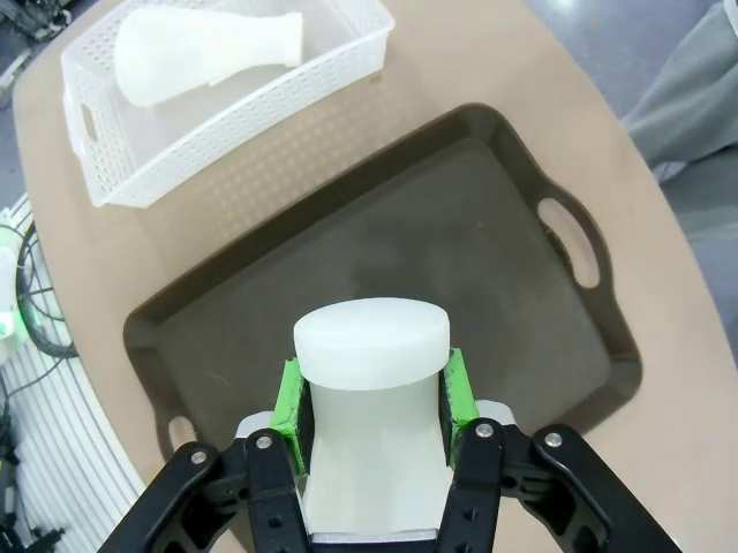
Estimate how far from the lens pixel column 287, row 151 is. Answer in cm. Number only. 35.6
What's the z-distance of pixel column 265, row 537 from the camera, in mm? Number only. 71
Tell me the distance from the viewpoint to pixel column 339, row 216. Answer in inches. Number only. 13.7
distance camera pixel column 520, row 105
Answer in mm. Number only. 343
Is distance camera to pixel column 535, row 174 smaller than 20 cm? No.
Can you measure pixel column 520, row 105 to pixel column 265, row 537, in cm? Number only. 38.3
